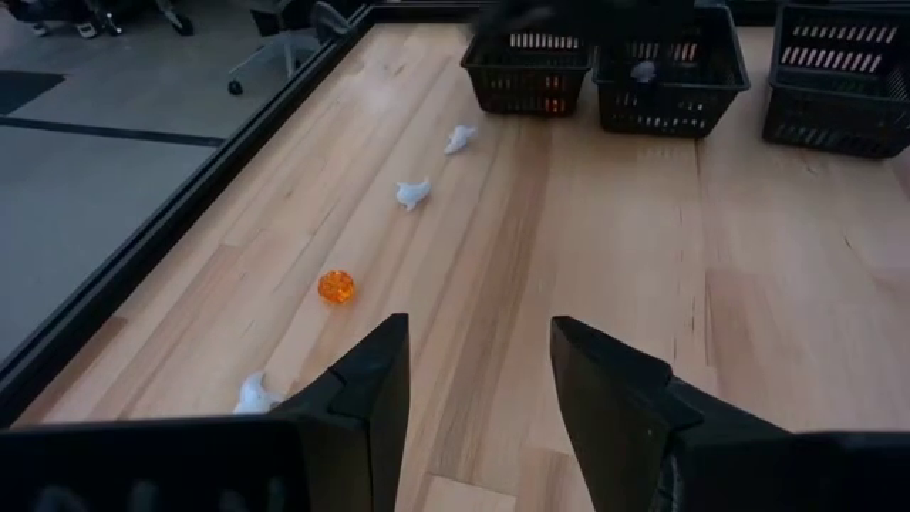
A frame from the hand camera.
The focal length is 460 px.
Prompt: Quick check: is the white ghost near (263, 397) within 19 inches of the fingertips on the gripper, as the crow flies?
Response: Yes.

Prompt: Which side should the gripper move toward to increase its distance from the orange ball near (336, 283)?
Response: Right.

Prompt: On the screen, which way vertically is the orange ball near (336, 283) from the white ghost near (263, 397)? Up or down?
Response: Up.

